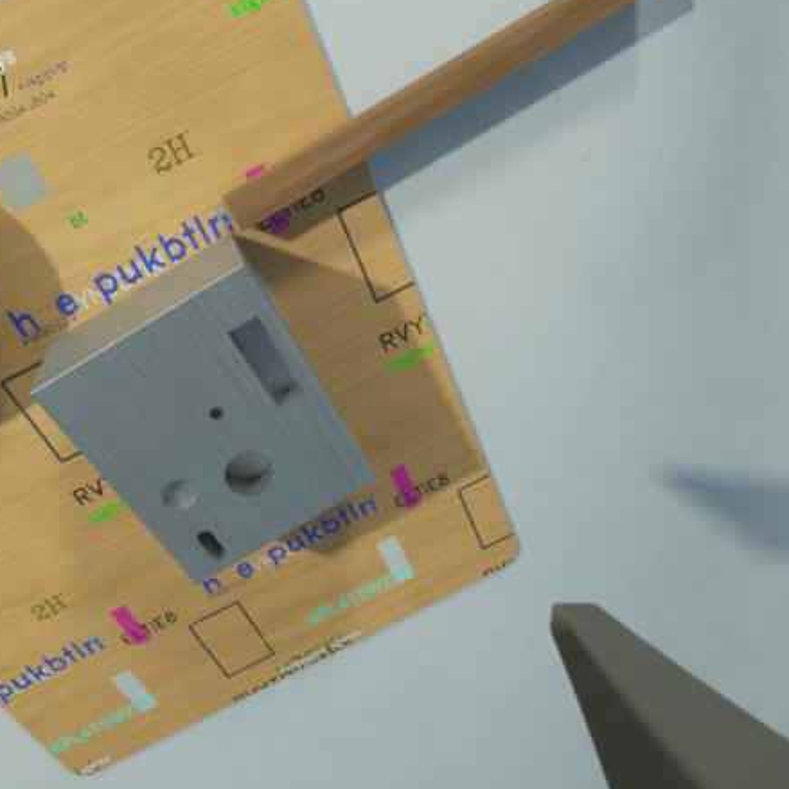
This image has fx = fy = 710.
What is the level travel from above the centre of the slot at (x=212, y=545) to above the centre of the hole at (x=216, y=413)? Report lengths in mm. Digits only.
57

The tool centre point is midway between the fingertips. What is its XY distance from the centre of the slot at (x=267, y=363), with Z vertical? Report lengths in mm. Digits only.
29

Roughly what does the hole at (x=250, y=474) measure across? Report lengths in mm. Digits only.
19

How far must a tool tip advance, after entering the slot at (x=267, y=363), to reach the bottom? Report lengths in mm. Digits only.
12

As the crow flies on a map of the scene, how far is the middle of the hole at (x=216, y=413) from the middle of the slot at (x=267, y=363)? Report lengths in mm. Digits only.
26

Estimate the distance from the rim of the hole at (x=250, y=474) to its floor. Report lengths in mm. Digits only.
14

